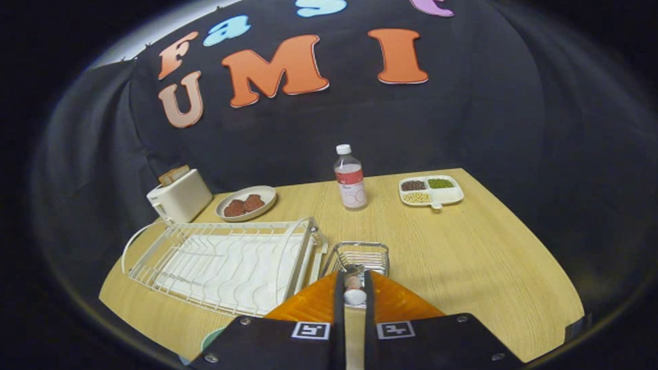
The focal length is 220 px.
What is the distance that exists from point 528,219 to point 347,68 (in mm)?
1079

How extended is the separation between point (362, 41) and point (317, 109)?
0.32 meters

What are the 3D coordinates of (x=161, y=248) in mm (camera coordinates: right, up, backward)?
(-486, -195, -476)

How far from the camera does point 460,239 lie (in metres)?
0.35

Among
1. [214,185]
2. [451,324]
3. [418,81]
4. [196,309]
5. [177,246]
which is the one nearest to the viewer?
[451,324]

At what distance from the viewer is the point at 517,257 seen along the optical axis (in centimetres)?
26.5

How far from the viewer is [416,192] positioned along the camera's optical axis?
0.51 m

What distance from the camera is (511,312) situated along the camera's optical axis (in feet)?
0.58

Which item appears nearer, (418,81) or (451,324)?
(451,324)

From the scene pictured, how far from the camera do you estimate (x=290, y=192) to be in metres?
0.66

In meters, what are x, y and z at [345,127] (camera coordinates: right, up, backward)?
(0.055, 0.227, -0.737)

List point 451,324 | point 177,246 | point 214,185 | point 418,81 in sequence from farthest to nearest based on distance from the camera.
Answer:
point 214,185 → point 418,81 → point 177,246 → point 451,324

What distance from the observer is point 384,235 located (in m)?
0.41

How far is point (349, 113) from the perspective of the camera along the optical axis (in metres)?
0.72

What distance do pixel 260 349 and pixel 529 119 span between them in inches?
39.70

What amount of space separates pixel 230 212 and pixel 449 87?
83.6 centimetres

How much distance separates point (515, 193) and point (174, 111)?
155.7cm

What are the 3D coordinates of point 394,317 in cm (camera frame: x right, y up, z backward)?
(2.7, -6.4, -7.6)

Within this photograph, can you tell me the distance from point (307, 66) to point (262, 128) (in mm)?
309

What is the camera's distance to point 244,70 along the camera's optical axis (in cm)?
68.5

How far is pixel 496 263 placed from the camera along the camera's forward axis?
0.897 feet

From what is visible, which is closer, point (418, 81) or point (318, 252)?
point (318, 252)

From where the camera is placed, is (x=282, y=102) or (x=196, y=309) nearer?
(x=196, y=309)
